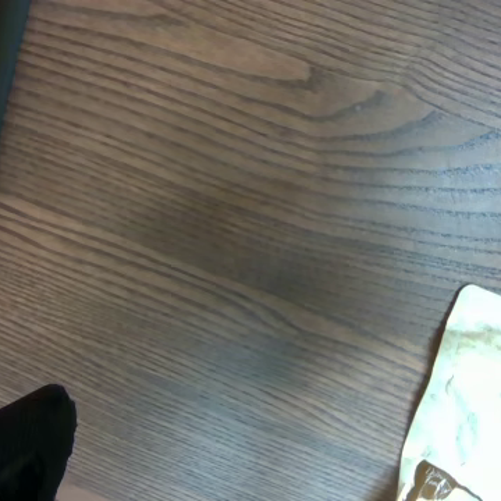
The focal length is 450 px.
**How far is the fingertip position from the beige snack bag at x=473, y=404? No need to be exact.**
The straight-line distance between the gripper tips and the beige snack bag at x=473, y=404 is 7 inches.

